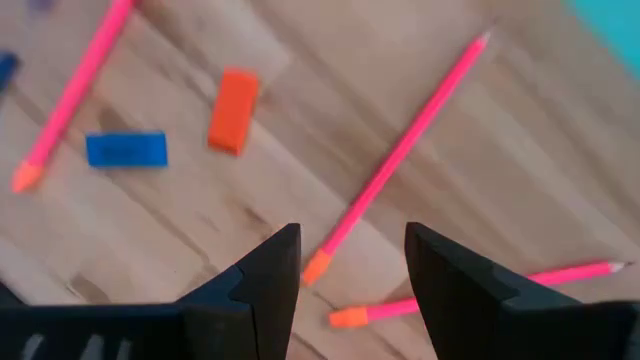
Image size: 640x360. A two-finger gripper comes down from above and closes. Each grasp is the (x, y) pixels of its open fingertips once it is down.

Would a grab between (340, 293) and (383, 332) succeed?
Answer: No

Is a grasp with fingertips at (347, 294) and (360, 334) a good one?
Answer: Yes

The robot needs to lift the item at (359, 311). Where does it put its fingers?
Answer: [[354, 285], [369, 339]]

